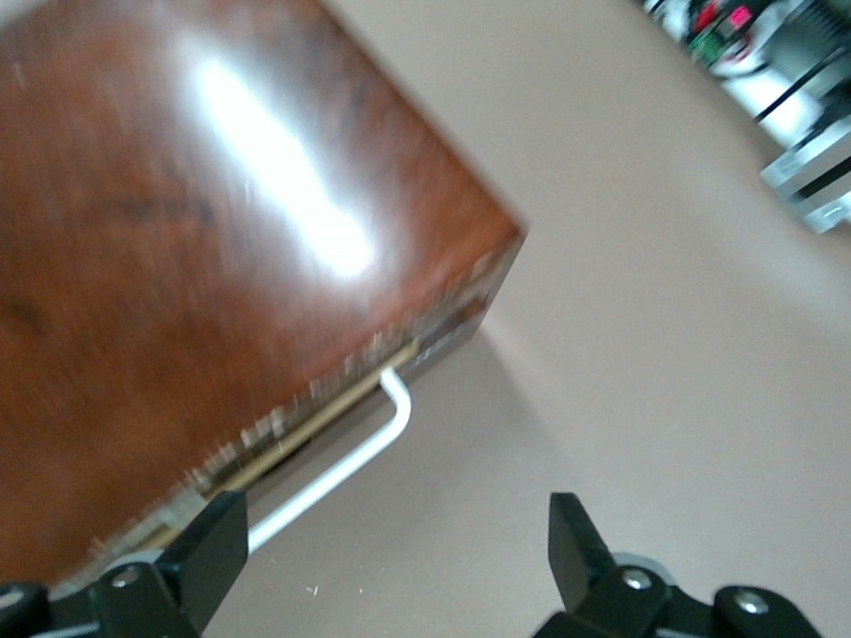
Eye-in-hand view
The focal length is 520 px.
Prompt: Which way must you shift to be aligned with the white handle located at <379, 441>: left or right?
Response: left

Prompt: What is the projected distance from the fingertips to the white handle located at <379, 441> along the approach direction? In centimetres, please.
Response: 10.8 cm

